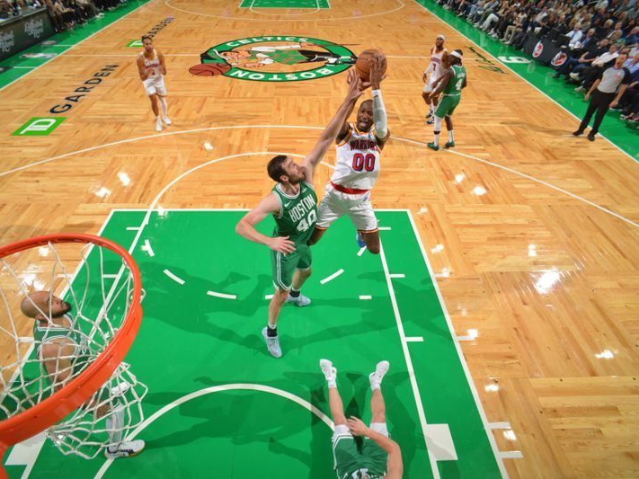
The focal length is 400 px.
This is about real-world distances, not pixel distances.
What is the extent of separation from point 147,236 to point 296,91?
670 centimetres

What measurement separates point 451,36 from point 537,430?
16123mm

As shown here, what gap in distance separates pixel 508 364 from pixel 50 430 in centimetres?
434

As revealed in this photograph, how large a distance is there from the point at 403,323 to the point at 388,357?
0.53 meters

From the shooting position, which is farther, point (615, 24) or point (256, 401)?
point (615, 24)

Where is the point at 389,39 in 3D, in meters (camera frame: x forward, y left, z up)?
(15.54, -2.72, 7.82)

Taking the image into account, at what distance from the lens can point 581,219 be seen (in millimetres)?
6644

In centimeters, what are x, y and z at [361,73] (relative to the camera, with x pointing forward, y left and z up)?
(387, -41, 162)

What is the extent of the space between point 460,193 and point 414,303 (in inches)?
115

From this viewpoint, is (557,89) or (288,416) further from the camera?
(557,89)

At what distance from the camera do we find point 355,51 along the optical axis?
14.0 meters

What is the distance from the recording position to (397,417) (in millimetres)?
3880

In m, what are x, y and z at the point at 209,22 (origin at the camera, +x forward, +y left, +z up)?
(17.30, 4.85, 9.59)

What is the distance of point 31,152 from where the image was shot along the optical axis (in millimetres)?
7808

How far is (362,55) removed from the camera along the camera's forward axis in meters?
3.84

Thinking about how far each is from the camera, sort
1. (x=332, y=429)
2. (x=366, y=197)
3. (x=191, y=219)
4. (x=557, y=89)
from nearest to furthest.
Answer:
(x=332, y=429), (x=366, y=197), (x=191, y=219), (x=557, y=89)

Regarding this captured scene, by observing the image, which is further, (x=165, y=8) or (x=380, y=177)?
(x=165, y=8)

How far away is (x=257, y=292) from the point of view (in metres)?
5.12

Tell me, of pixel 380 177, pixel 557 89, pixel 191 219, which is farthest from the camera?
pixel 557 89

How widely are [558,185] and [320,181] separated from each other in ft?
14.4

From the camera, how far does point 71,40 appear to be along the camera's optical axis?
14461 mm

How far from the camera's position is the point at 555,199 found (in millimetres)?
7097

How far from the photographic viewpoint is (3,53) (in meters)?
12.4
